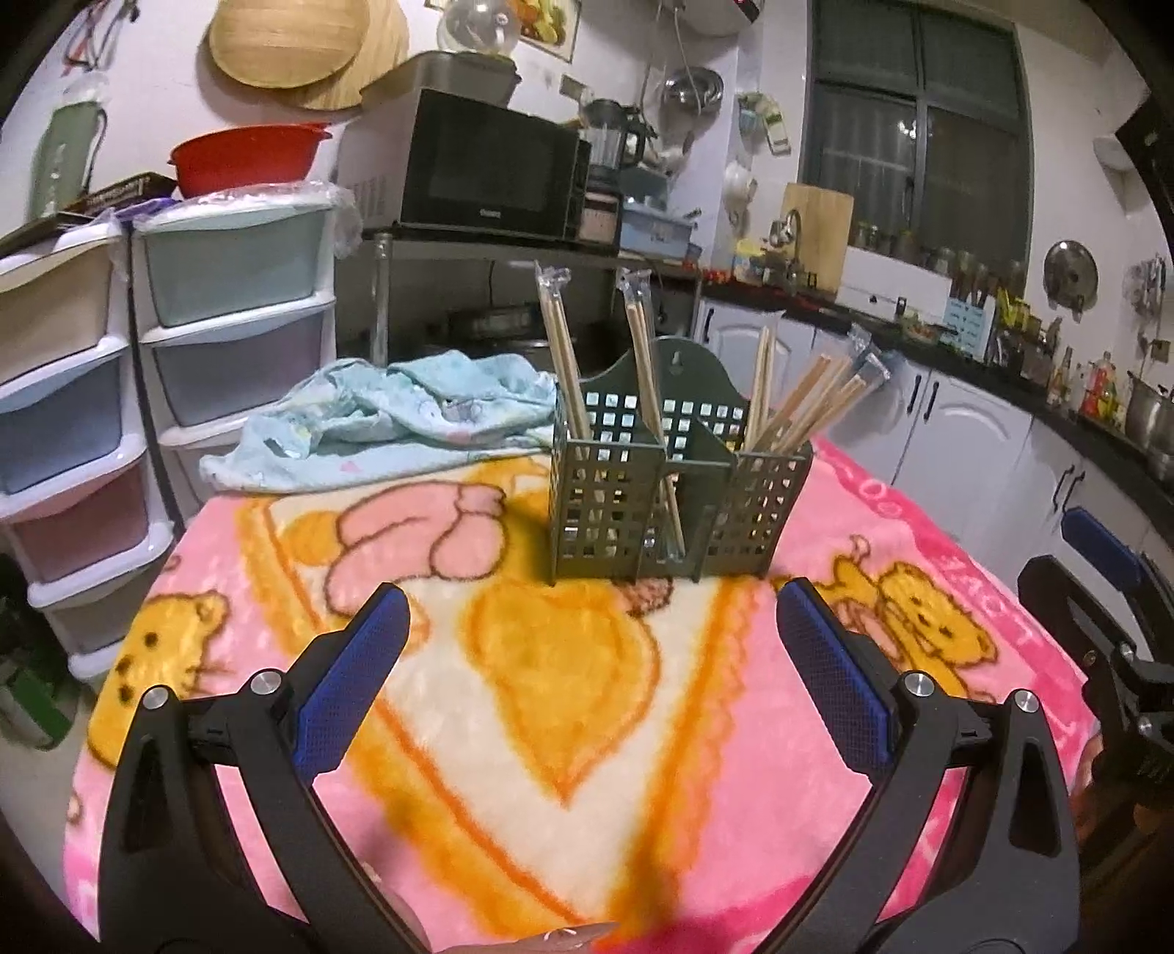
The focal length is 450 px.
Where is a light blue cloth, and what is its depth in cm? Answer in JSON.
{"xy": [360, 422], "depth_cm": 41.0}
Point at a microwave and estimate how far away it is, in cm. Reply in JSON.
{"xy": [434, 160], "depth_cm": 59.9}
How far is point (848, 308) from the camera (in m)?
1.617
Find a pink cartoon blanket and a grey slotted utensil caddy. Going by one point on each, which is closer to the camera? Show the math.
Pink cartoon blanket: pixel (577, 750), depth ≈ 19.4 cm
Grey slotted utensil caddy: pixel (735, 498), depth ≈ 30.0 cm
Comparison: 19.4 < 30.0
Closer: pink cartoon blanket
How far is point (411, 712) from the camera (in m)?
0.198
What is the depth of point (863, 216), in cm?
154.5
